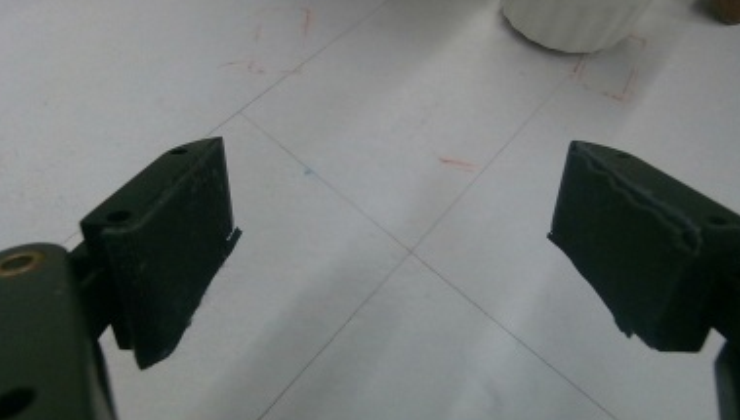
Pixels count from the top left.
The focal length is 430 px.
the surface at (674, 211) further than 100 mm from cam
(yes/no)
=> No
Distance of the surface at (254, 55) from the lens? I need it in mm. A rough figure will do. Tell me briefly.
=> Depth: 191 mm.
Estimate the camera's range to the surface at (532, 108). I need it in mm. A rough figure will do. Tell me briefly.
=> Close to 181 mm.
